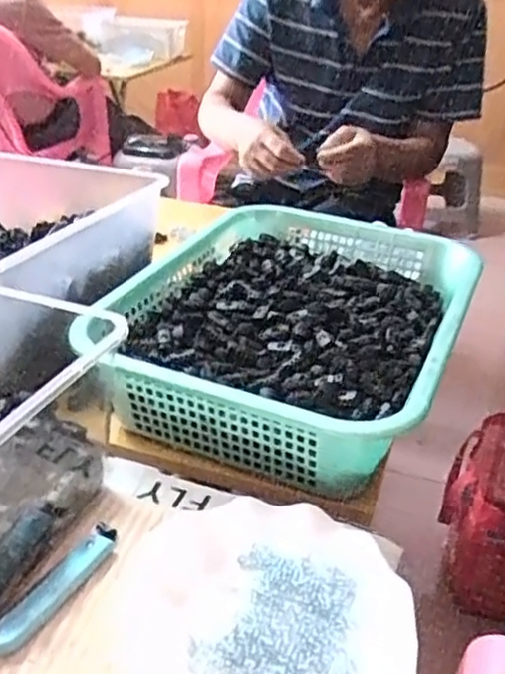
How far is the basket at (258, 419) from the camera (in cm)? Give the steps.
Endpoints: (96, 301), (428, 412)
Physical span ≈ 34.7 cm
Span in the image = sqrt((428 - 96)^2 + (412 - 301)^2) = 350 px
Focal length ≈ 680 px
Depth = focal length * physical span / span in the image = 680 * 34.7 / 350 = 67.4 cm
